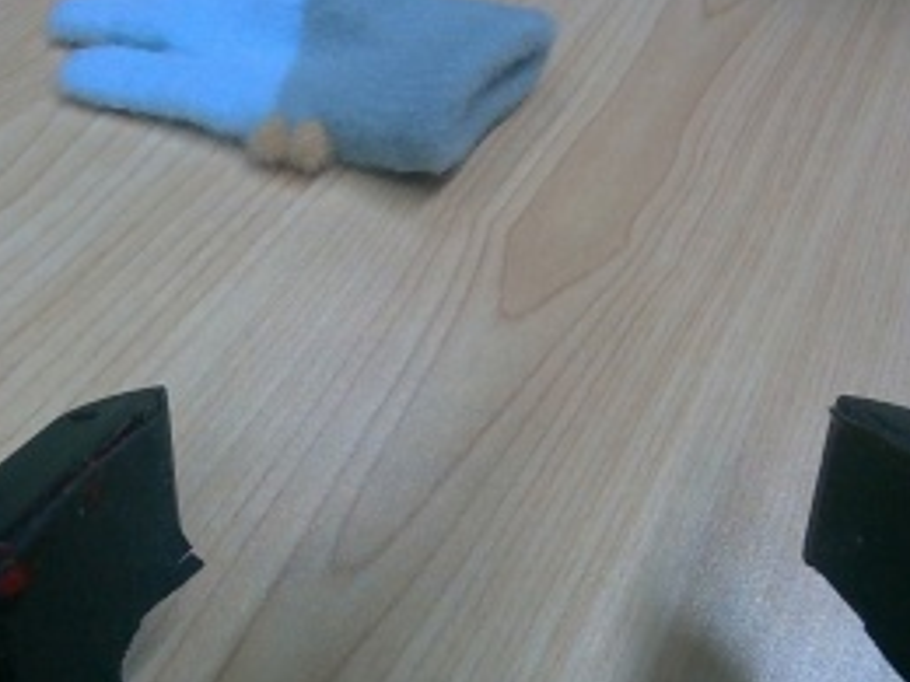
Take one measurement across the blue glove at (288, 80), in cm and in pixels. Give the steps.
Physical size ≈ 11.5 cm
Opposite edges: (61, 80), (537, 80)
Size in the image = 537 - 61 = 476 px
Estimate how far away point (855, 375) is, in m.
0.14
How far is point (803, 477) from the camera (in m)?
0.13
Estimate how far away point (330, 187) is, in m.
0.17
